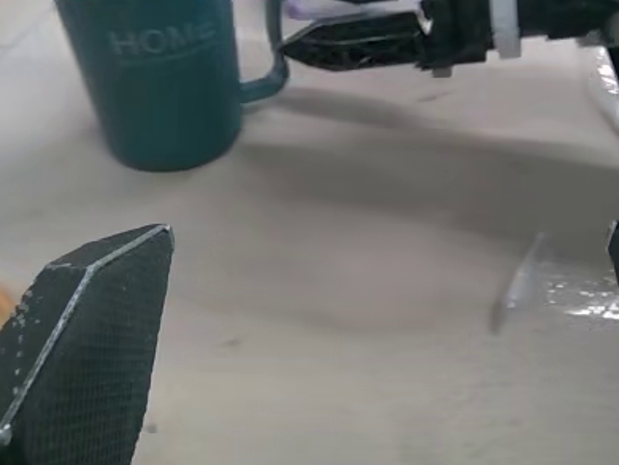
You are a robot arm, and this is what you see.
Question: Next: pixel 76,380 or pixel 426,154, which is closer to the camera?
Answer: pixel 76,380

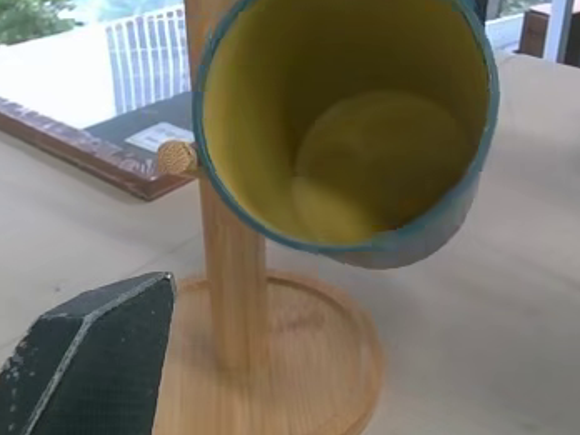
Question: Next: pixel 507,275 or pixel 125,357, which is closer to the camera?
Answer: pixel 125,357

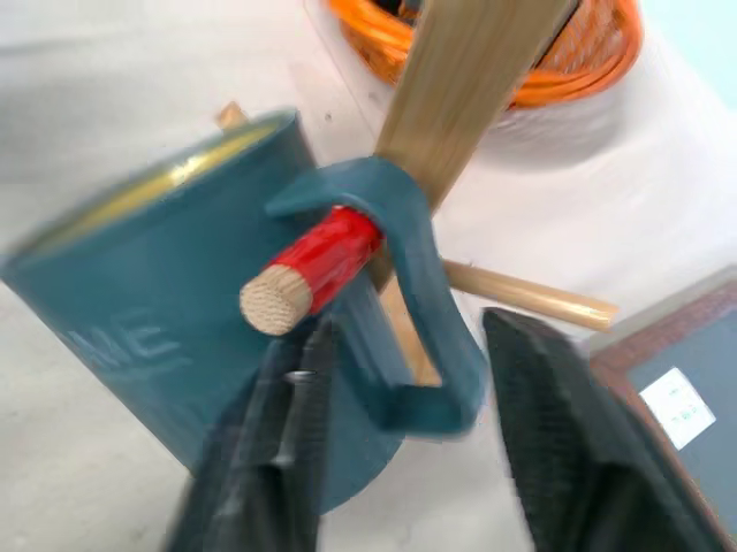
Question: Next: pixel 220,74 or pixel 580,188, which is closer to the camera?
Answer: pixel 220,74

